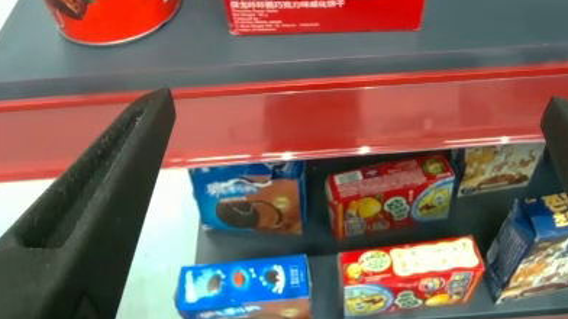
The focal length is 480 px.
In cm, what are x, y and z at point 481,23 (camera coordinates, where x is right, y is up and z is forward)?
(10.2, 7.0, 23.5)

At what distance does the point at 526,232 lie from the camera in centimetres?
45.1

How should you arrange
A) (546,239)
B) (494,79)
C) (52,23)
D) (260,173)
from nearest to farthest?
(494,79) → (52,23) → (546,239) → (260,173)

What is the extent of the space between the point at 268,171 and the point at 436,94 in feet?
1.160

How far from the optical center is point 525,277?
495mm

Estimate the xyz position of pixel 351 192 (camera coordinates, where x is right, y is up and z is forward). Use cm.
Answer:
(8.0, -3.8, 55.9)

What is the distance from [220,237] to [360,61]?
0.453 meters

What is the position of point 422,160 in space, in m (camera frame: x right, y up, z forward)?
(0.168, -0.001, 0.566)

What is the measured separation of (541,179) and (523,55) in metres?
0.474

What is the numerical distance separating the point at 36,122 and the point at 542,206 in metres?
0.431

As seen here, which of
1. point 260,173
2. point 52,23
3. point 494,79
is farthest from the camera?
point 260,173

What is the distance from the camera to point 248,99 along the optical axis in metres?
0.229

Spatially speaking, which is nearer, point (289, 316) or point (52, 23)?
point (52, 23)

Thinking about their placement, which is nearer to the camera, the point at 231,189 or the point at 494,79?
the point at 494,79

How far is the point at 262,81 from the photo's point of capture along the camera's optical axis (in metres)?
0.233

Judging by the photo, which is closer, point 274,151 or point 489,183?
point 274,151

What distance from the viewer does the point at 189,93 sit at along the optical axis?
0.230 m

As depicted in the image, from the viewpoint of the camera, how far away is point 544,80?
0.217m

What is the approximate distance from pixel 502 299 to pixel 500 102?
387 mm

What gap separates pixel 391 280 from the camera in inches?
19.65

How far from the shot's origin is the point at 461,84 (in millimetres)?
220

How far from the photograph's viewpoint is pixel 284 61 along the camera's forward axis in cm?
23.1

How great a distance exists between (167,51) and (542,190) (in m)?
0.563
